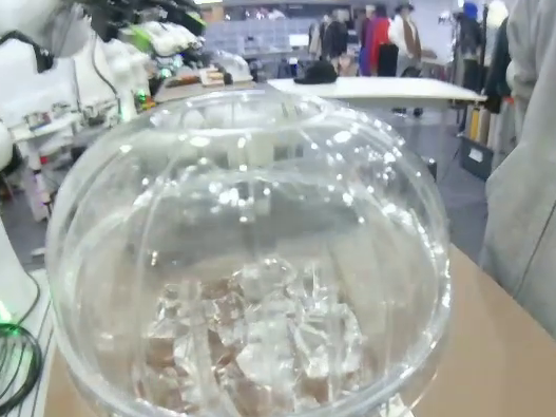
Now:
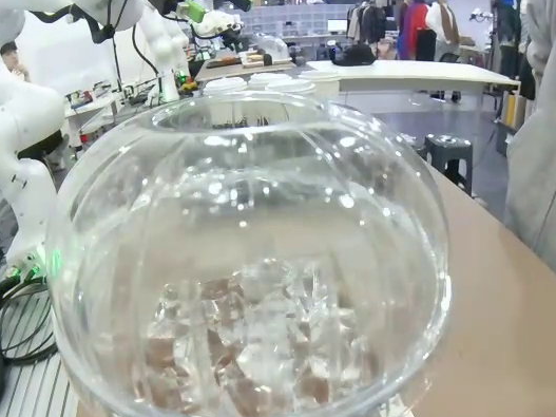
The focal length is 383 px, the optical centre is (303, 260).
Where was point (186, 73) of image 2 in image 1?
[146, 92]
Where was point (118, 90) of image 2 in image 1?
[78, 110]
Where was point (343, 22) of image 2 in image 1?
[305, 37]
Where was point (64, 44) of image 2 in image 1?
[23, 63]
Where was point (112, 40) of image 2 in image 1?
[71, 59]
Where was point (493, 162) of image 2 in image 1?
[457, 178]
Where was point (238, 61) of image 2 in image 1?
[198, 80]
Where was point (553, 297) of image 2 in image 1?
[538, 350]
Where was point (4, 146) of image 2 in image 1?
out of view
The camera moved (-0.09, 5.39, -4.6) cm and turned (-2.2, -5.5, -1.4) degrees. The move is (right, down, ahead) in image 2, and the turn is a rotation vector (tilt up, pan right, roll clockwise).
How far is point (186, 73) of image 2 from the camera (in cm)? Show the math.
Match in image 1: (146, 92)
Lens distortion: too large to triangulate
Depth by eye: about 265.2 cm
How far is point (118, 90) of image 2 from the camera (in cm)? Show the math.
Match in image 1: (78, 110)
Lens distortion: too large to triangulate
Depth by eye: about 227.2 cm
